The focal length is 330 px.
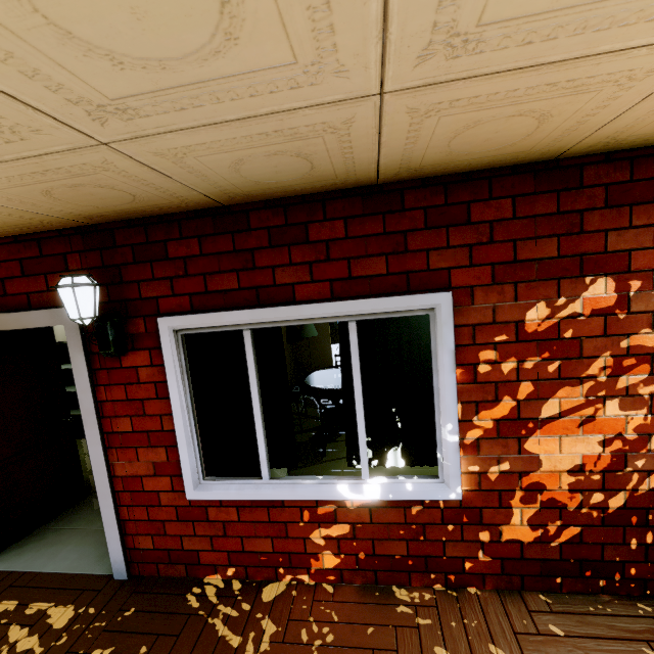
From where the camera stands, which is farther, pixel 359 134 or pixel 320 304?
pixel 320 304

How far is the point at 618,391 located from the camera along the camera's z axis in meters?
2.00

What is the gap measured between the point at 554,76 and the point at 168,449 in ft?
9.75

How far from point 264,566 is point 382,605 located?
0.91 meters

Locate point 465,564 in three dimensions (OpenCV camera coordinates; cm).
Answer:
(97, 166, 229)

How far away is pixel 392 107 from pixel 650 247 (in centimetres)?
181

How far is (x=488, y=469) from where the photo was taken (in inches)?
85.7

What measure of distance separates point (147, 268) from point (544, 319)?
2.64 metres

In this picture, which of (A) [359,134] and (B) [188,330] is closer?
(A) [359,134]

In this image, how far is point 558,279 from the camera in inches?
77.1

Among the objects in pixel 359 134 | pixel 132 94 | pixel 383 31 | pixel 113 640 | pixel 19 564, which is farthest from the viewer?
pixel 19 564

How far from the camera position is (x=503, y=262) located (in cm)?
199

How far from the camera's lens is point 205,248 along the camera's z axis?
2.23 meters

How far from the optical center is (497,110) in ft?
4.04

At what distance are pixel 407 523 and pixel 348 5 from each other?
268 cm

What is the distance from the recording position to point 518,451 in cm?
213

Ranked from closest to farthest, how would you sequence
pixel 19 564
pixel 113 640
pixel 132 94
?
pixel 132 94 → pixel 113 640 → pixel 19 564

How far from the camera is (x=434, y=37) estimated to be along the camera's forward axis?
819mm

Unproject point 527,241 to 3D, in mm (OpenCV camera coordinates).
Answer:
(1199, -510, 1953)

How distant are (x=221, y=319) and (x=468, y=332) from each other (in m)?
1.64

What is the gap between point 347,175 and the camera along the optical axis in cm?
180

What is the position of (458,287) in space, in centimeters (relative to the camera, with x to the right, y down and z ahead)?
(82, -25, 204)

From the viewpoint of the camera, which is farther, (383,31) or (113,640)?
(113,640)
